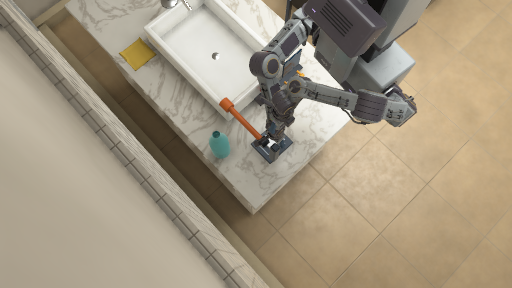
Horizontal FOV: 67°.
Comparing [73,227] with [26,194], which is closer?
[26,194]

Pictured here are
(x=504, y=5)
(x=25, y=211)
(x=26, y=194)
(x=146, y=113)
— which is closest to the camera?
(x=25, y=211)

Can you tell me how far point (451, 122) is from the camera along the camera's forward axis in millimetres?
2876

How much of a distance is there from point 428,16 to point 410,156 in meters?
1.206

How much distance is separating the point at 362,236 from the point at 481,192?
91.1 centimetres

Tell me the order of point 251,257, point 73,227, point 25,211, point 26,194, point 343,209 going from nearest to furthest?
point 25,211 < point 26,194 < point 73,227 < point 251,257 < point 343,209

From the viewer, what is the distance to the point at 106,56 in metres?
3.054

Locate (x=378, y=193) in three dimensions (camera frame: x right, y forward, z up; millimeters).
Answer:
(863, 2727, -349)

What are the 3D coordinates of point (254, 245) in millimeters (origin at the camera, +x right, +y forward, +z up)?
(-10, 2631, -690)

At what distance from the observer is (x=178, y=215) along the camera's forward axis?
761mm

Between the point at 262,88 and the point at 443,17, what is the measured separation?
2490 mm

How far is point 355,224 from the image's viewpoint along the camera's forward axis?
2.666m

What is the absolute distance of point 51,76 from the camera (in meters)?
0.850

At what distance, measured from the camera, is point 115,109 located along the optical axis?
2.838 meters

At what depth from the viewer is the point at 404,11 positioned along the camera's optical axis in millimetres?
946

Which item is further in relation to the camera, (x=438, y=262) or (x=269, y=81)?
(x=438, y=262)

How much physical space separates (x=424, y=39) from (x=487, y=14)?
58.4 cm

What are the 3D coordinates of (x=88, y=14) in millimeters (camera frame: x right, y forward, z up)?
(-924, 2135, 714)

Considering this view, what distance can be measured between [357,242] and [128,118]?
6.034 ft

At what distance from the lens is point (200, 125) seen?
6.378 feet

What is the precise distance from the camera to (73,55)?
9.740ft

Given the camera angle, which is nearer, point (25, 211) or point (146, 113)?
point (25, 211)

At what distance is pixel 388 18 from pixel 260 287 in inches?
30.90
